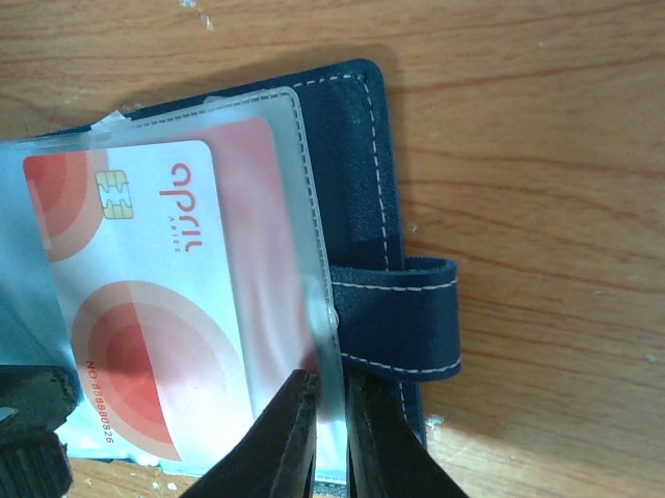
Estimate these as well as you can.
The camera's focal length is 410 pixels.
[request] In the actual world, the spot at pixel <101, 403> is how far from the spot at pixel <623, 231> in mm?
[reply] 135 mm
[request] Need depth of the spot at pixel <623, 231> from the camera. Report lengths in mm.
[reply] 75 mm
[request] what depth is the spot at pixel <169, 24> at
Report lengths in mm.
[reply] 95 mm
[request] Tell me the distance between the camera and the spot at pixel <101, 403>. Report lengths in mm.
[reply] 114 mm
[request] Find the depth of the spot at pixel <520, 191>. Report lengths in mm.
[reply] 79 mm
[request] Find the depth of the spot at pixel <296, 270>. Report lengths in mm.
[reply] 86 mm
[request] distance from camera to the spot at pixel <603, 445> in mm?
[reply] 84 mm
